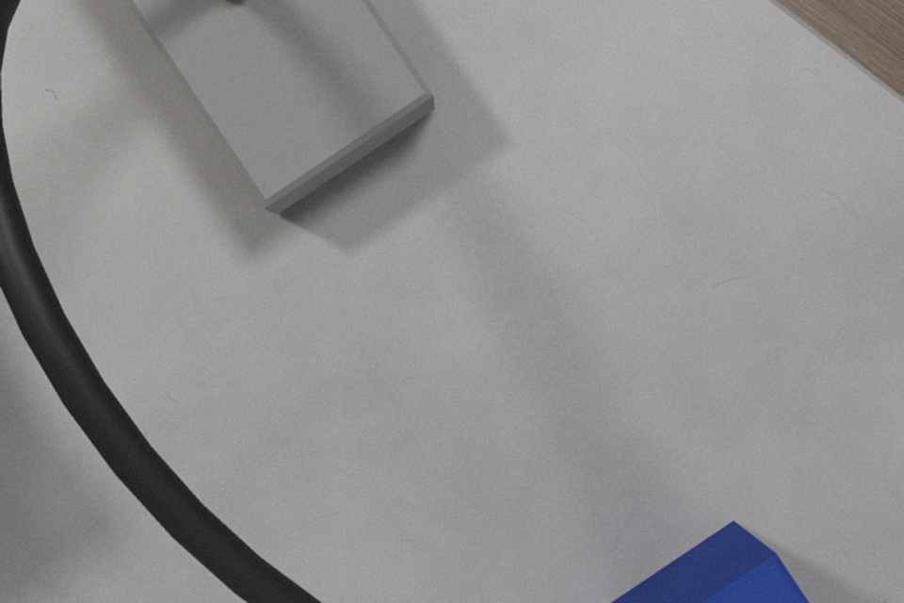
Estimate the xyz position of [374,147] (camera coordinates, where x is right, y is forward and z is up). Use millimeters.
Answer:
(-25, 565, 50)

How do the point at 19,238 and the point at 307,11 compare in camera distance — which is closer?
the point at 19,238

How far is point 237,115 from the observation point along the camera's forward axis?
0.533m

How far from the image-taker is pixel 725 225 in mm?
573

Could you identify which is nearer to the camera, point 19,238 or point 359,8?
point 19,238

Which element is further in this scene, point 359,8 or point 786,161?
point 786,161

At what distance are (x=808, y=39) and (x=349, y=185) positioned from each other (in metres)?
0.158

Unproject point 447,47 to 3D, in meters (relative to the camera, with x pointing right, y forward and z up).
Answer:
(-0.001, 0.573, 0.083)

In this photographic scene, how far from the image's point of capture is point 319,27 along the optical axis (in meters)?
0.533

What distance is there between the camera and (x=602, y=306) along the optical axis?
1.879ft

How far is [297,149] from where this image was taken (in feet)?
1.749

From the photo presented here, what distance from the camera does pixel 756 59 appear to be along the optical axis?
1.879 feet

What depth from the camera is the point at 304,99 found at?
533mm

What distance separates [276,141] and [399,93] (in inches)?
1.59

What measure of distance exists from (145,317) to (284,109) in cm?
9.0

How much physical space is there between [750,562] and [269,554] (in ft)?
0.529

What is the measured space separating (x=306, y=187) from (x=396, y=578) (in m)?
0.131

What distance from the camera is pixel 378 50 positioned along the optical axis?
53.3 cm

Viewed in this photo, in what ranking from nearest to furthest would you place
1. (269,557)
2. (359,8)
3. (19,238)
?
(19,238), (359,8), (269,557)

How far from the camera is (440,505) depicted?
573 mm

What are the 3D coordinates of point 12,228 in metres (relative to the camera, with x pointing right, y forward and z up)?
(-0.090, 0.359, 0.015)

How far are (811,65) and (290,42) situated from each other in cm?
17.2

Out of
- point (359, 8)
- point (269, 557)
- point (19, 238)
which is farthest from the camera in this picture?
point (269, 557)
